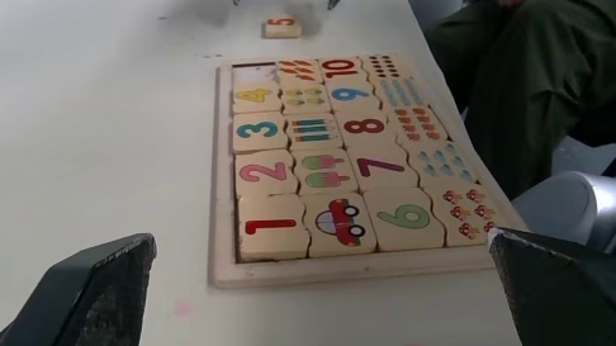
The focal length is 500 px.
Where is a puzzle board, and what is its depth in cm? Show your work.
Location: (350, 176)
Endpoints: (215, 175), (481, 162)
Apparent span = sqrt((481 - 215)**2 + (175 - 162)**2) = 266 px
Physical span ~ 13.0 cm
Depth = focal length * physical span / apparent span = 500 * 13.0 / 266 = 24.4 cm
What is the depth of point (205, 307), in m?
0.18
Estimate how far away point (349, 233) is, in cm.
20.4
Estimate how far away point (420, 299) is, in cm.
18.4
